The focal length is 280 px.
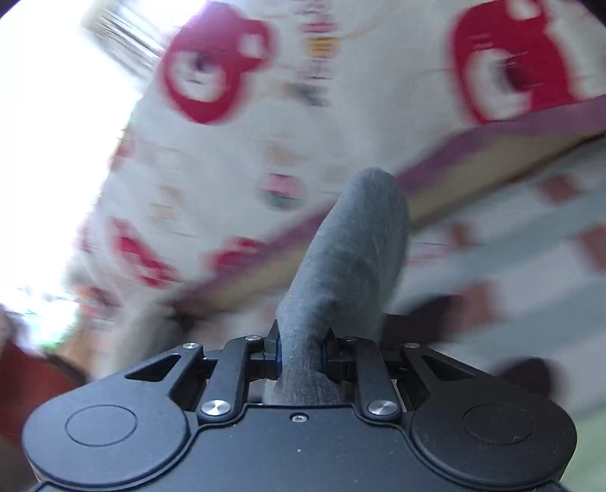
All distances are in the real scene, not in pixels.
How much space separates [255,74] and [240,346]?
0.41m

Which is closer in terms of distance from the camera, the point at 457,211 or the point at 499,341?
the point at 499,341

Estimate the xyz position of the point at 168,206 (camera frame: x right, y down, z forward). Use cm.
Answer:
(-29.0, -11.9, 56.7)

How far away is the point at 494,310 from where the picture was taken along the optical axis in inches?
9.64

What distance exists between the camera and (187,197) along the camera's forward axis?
1.775 feet

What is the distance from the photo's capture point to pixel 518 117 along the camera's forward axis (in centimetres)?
27.9

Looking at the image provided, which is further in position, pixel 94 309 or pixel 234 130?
pixel 94 309

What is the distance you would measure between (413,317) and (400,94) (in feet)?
0.99

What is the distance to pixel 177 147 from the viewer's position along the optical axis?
47.0cm

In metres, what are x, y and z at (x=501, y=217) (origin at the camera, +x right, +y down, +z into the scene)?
(0.275, -0.060, 0.309)

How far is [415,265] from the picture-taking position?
38.0cm

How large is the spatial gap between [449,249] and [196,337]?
63.8 centimetres

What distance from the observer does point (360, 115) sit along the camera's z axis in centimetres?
36.5

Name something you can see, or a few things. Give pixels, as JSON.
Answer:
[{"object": "grey sweatshirt", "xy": [352, 257]}]

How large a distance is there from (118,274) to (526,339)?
101.6 cm

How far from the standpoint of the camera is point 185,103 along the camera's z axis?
412 mm

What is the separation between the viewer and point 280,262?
0.60 metres

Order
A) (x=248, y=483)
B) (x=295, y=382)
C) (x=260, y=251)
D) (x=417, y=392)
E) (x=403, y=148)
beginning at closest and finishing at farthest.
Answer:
(x=248, y=483) → (x=417, y=392) → (x=295, y=382) → (x=403, y=148) → (x=260, y=251)
